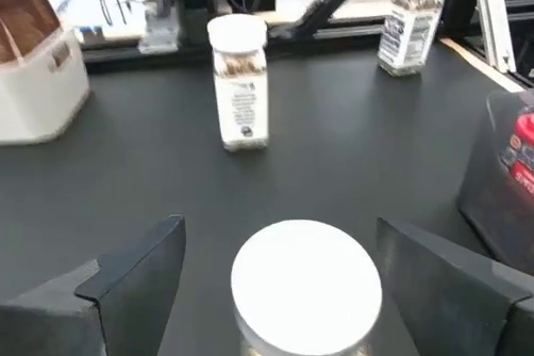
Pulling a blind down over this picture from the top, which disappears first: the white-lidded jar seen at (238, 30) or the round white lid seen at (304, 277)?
The white-lidded jar
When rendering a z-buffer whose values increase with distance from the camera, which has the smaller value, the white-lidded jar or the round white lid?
The round white lid
